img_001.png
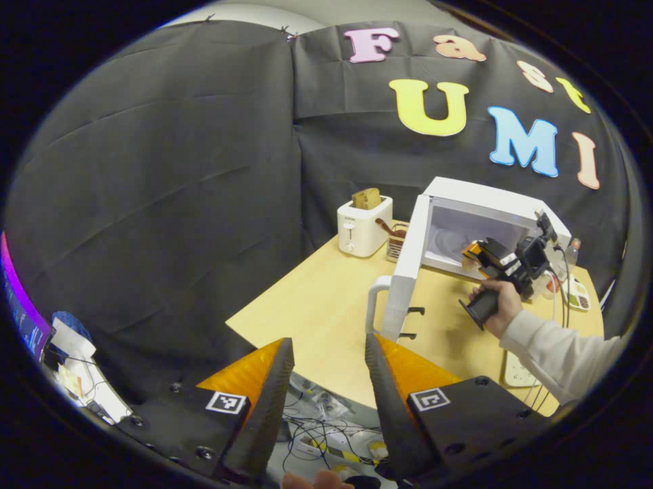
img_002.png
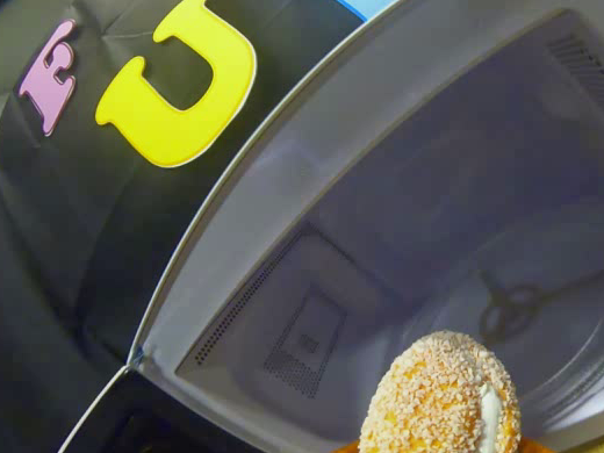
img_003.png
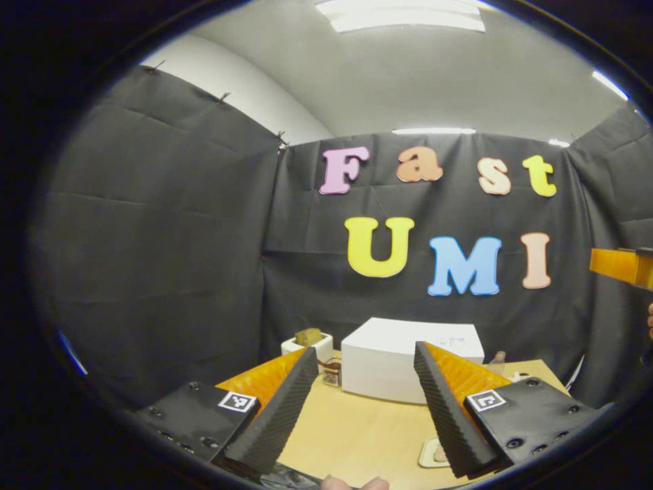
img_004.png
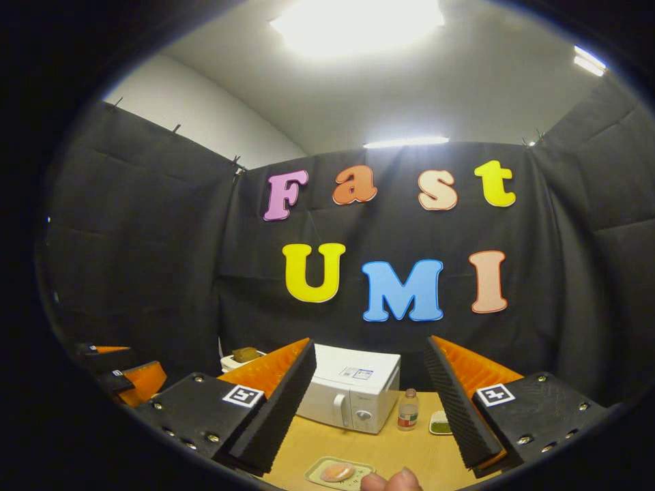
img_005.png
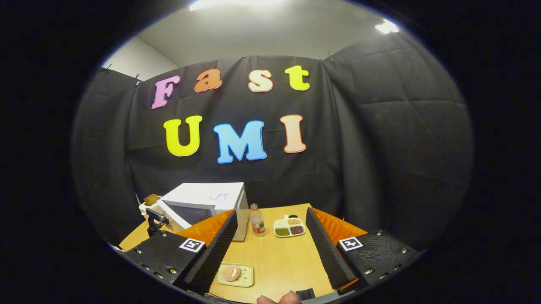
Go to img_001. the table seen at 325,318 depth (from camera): 0.506 m
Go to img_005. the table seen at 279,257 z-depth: 0.388 m
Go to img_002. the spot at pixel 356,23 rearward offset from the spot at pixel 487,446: 0.360 m
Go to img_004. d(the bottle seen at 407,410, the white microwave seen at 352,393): 0.166 m
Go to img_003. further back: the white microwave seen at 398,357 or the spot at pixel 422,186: The spot at pixel 422,186
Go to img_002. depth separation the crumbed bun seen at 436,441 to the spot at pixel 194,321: 0.092 m
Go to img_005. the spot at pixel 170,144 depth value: 0.774 m
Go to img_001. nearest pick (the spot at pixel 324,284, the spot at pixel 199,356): The spot at pixel 324,284
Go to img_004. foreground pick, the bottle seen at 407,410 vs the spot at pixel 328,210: The bottle seen at 407,410
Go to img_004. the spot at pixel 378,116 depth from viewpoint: 2.205 m
